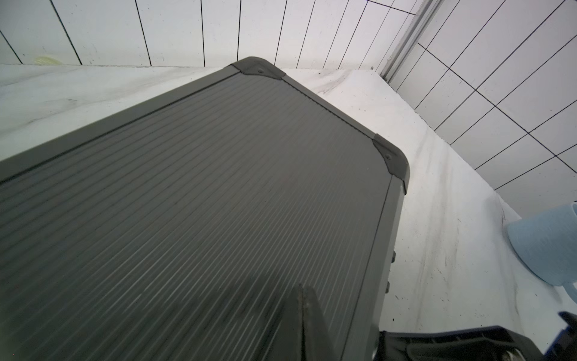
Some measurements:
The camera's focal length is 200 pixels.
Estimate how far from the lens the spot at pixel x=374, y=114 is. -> Close to 42.4 cm.
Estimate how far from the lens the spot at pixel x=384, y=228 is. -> Close to 14.7 cm.
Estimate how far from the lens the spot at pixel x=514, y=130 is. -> Close to 43.6 cm.
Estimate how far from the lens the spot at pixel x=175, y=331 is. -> Close to 8.2 cm.
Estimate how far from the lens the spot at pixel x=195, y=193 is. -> Close to 11.4 cm.
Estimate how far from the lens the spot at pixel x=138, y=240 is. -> Close to 9.3 cm.
